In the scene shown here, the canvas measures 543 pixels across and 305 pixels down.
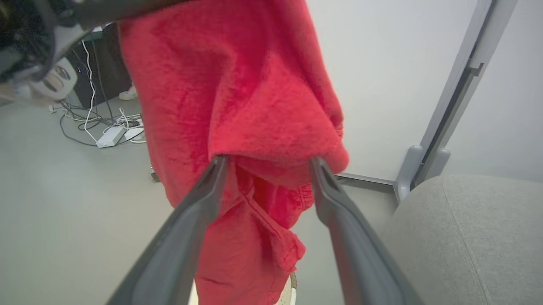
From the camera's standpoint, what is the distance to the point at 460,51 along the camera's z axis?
1.599 ft

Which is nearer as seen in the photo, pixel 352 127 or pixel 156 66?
pixel 156 66

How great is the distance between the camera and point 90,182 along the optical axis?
2.906 feet

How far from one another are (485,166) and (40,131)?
2323 millimetres

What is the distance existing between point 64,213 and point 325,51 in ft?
3.543

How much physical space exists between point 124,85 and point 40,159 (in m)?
0.954

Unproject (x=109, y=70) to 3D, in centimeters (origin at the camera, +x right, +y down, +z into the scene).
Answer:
(-127.5, -65.3, 161.1)

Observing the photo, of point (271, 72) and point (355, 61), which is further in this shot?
point (355, 61)

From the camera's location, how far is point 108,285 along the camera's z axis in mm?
541

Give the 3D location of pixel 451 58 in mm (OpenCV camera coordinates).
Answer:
(464, -237, 502)

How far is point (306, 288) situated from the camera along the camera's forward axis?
0.536 metres

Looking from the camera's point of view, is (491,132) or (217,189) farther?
(491,132)

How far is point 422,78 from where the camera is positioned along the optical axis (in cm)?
54.6

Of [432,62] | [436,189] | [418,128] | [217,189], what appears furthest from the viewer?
[418,128]

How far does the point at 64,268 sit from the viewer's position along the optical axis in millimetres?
577

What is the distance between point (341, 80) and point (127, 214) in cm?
86.3

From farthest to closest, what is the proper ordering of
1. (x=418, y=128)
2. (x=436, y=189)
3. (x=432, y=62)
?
(x=418, y=128) > (x=432, y=62) > (x=436, y=189)

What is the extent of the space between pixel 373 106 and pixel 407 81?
0.356 feet

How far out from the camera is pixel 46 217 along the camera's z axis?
0.732 meters

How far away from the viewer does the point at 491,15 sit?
0.434 metres

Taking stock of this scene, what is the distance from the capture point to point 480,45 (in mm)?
471

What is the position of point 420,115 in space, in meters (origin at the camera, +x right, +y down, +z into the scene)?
(0.448, -0.106, 0.600)

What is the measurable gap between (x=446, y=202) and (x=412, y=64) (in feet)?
1.251
